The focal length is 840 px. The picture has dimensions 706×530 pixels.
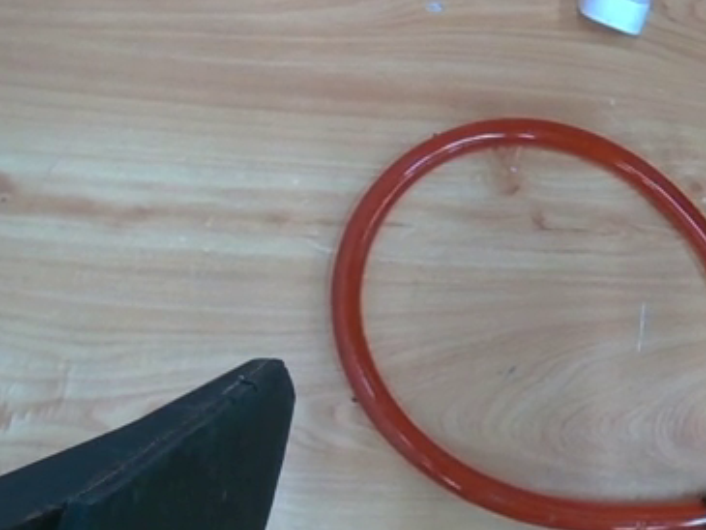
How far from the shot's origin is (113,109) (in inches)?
15.08

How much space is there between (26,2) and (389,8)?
153 mm

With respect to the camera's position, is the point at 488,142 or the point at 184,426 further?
the point at 488,142

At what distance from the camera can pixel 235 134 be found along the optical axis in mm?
380

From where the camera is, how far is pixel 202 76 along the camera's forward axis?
38.5cm

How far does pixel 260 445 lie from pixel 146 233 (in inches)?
9.67

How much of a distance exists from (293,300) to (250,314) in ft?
0.059

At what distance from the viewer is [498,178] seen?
37.3cm

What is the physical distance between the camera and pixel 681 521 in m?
0.328

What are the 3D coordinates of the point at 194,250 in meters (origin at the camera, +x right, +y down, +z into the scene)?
(-0.063, -0.006, 0.370)

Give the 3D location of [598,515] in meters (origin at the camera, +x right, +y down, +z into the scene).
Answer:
(0.102, 0.104, 0.333)

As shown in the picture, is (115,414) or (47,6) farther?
(47,6)

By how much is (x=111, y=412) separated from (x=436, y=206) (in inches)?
6.18

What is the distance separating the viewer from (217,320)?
1.196 ft

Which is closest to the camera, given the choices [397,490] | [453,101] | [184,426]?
[184,426]

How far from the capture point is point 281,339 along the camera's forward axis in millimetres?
362

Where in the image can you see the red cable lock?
(530, 132)

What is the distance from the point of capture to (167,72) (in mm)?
386
